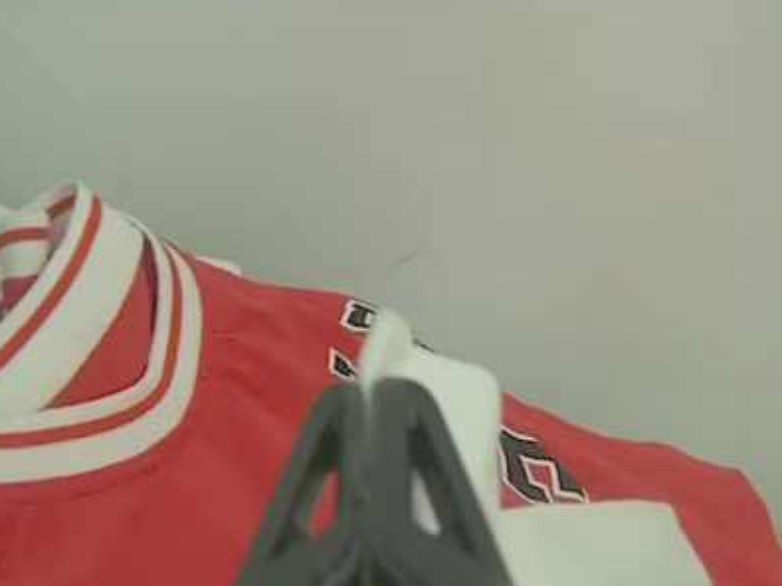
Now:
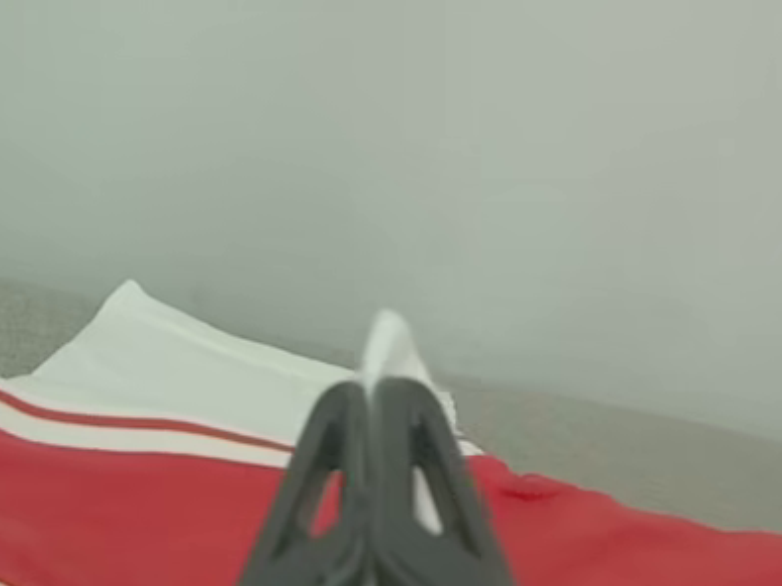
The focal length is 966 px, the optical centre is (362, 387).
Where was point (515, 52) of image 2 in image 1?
[493, 97]
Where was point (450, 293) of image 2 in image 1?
[398, 320]
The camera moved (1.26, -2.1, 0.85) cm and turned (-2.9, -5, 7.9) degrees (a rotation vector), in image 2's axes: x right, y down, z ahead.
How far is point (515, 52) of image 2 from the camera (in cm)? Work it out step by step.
In image 1: (493, 97)
Lens distortion: small
Corrected for the turn = (493, 97) rotated by (2.9, 5, -7.9) degrees = (537, 17)
Shift in y = 17 - 52 = -35 px
Pixels from centre = 17 - 387 = -370 px
Depth = (focal length * move down - pixels from centre * move ahead) / shift = (966 * (-2.1) - (-370) * 0.85) / (-35) = (-2028.6 - (-314.5)) / (-35) = -1714.1 / (-35) = 49.0 cm
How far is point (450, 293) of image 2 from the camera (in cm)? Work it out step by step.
In image 1: (398, 320)
Lens distortion: small
Corrected for the turn = (398, 320) rotated by (2.9, 5, -7.9) degrees = (470, 260)
Shift in y = 260 - 293 = -33 px
Pixels from centre = 260 - 387 = -127 px
Depth = (focal length * move down - pixels from centre * move ahead) / shift = (966 * (-2.1) - (-127) * 0.85) / (-33) = (-2028.6 - (-107.95)) / (-33) = -1920.65 / (-33) = 58.2 cm
